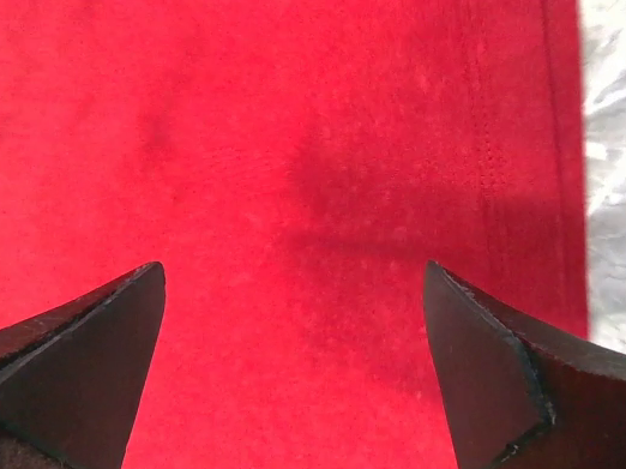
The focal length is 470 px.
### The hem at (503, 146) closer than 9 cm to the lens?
no

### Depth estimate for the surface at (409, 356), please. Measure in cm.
19.8 cm

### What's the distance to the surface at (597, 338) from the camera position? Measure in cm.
17.4 cm

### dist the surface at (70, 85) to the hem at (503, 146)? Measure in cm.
18.1 cm

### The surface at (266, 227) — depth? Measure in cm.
19.8 cm

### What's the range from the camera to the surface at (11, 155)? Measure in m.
0.228 m

